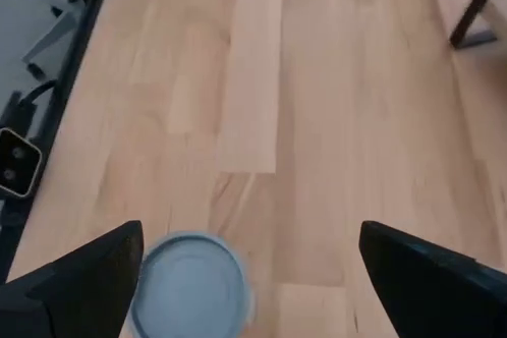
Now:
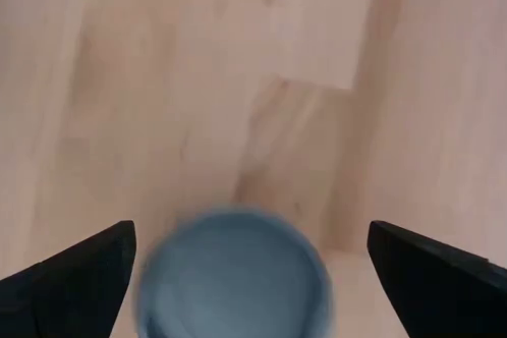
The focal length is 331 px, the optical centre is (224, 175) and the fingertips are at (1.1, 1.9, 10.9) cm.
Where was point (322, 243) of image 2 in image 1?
[270, 278]
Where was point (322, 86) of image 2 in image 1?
[255, 172]
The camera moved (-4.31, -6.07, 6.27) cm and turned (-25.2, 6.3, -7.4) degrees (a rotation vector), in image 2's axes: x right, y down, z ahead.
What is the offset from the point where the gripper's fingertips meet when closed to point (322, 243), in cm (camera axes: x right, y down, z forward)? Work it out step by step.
Match in image 1: (270, 278)
Lens distortion: small
With the camera's turn undone = (270, 278) rotated by (25.2, -6.3, 7.4) degrees = (228, 132)
Shift in y = 132 - 243 = -111 px
Pixels from centre = 132 - 175 = -43 px
Depth = (focal length * move down - pixels from centre * move ahead) / shift = (331 * (-6.07) - (-43) * 6.27) / (-111) = (-2009.17 - (-269.61)) / (-111) = -1739.56 / (-111) = 15.7 cm
Right of the camera = (x - centre x) * depth / focal length = (322 - 224) * 15.7 / 331 = 4.6 cm
Down from the camera = (y - centre y) * depth / focal length = (243 - 175) * 15.7 / 331 = 3.2 cm
From the fingertips = (right, down, depth) - fingertips = (4.6, 3.2, 15.7) - (1.1, 1.9, 10.9) = (3.5, 1.3, 4.8) cm
Would closing now pinch that exact spot? no
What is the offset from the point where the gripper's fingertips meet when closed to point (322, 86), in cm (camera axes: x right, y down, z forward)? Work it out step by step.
Match in image 1: (255, 172)
Lens distortion: small
With the camera's turn undone = (255, 172) rotated by (25.2, -6.3, 7.4) degrees = (230, 18)
Shift in x = 230 - 322 = -92 px
Pixels from centre = 230 - 224 = 6 px
Depth = (focal length * move right - pixels from centre * move ahead) / shift = (331 * (-4.31) - 6 * 6.27) / (-92) = (-1426.61 - 37.62) / (-92) = -1464.23 / (-92) = 15.9 cm
Right of the camera = (x - centre x) * depth / focal length = (322 - 224) * 15.9 / 331 = 4.7 cm
Down from the camera = (y - centre y) * depth / focal length = (86 - 175) * 15.9 / 331 = -4.3 cm
From the fingertips = (right, down, depth) - fingertips = (4.7, -4.3, 15.9) - (1.1, 1.9, 10.9) = (3.6, -6.2, 5.0) cm
Would closing now pinch that exact spot? no
